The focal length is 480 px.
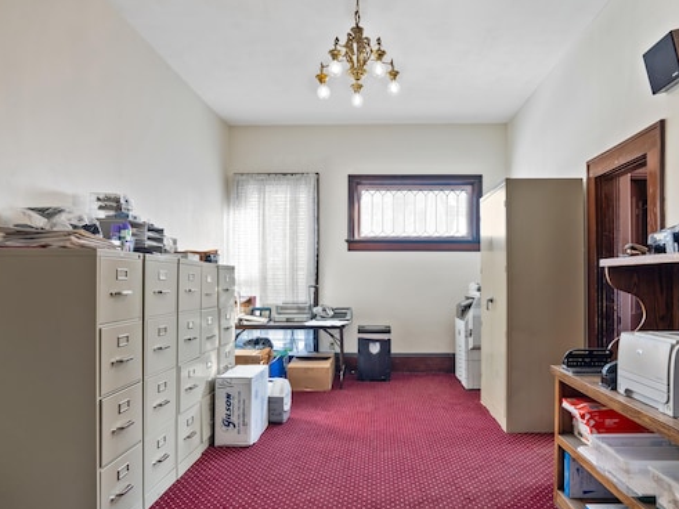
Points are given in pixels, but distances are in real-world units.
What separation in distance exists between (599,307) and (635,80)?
1447 millimetres

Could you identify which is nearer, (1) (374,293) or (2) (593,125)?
(2) (593,125)

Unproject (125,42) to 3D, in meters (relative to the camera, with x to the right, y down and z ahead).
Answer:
(-1.47, -1.46, 3.44)

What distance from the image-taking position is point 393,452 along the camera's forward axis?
2988 mm

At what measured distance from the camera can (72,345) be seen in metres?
1.98

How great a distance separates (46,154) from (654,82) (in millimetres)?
3219

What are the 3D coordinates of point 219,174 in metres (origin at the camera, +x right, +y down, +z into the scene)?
(-1.32, -0.88, 5.41)

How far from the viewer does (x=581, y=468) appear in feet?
6.95

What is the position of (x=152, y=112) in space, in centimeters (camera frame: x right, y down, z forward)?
(-145, -111, 387)

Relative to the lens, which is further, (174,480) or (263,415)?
(263,415)

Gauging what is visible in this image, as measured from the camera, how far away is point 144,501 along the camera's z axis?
232 cm

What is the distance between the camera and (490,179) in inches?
216

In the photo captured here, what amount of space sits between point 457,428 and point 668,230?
2249 millimetres

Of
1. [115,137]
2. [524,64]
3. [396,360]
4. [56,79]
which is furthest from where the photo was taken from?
[396,360]

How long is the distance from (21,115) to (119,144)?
90 centimetres

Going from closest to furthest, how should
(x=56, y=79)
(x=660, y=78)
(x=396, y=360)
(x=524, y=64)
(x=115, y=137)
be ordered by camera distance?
(x=660, y=78)
(x=56, y=79)
(x=115, y=137)
(x=524, y=64)
(x=396, y=360)

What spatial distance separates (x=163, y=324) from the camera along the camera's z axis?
8.45 feet

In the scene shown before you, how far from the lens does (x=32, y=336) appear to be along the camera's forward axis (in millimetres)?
1989

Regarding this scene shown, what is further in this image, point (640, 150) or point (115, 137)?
point (115, 137)

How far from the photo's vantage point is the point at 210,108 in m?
5.17

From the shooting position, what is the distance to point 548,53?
373 cm

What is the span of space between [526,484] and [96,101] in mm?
3420

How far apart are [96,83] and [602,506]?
359cm
